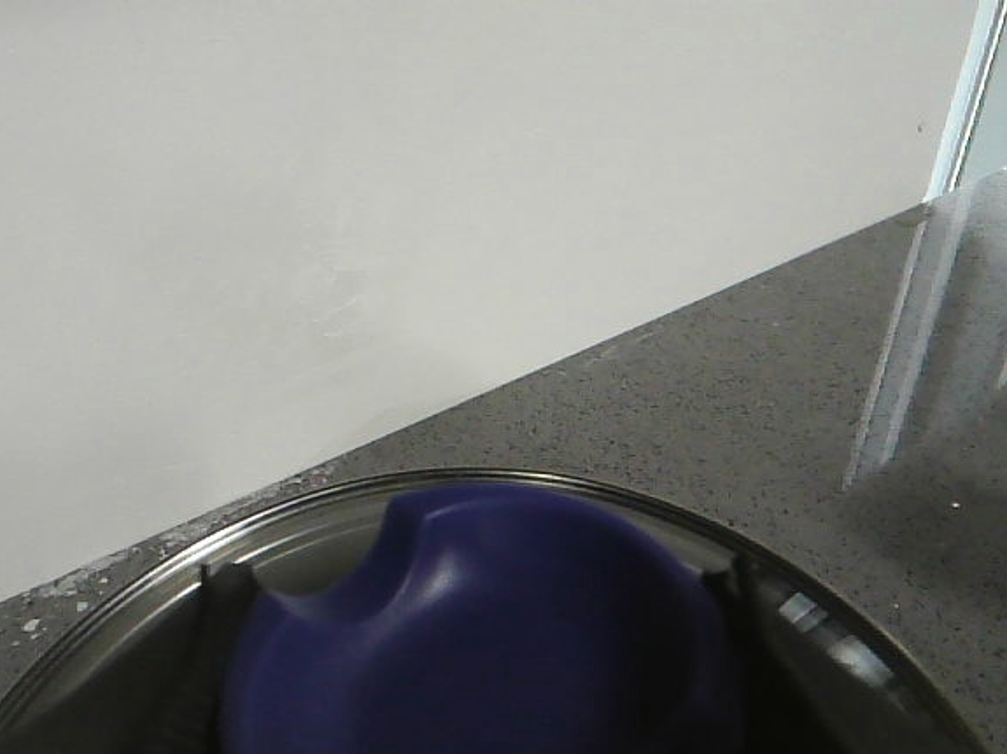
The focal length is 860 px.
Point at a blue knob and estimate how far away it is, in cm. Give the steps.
Location: (519, 674)
Opposite edges: (232, 662), (732, 662)
Size in pixels = 732 - 232 = 500 px
Actual size ≈ 5.3 cm
Depth = focal length × actual size / size in pixels = 860 × 5.3 / 500 = 9.1 cm
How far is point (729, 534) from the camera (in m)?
0.188
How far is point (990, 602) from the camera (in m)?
0.350
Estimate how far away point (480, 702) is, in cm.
9.3
